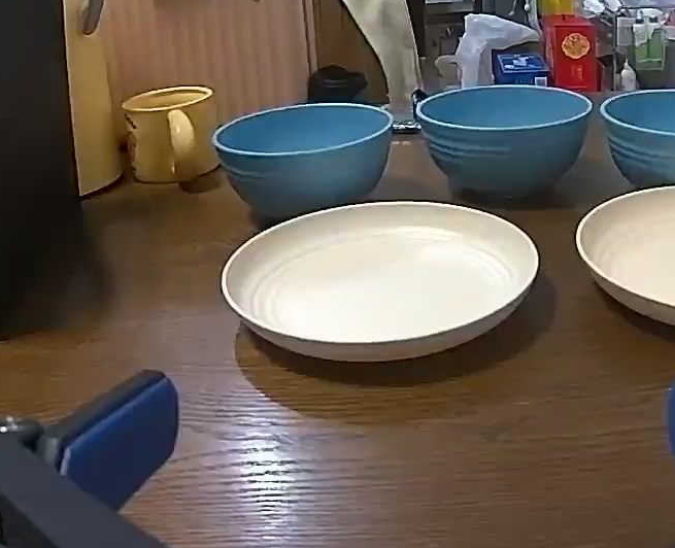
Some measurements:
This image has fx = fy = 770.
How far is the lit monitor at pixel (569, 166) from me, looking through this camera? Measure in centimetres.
No lit monitor visible.
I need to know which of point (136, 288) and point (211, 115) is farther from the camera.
point (211, 115)
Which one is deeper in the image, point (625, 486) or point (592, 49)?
point (592, 49)
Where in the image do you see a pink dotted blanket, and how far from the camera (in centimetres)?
Not in frame.
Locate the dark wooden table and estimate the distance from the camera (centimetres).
(534, 482), 32.9 centimeters
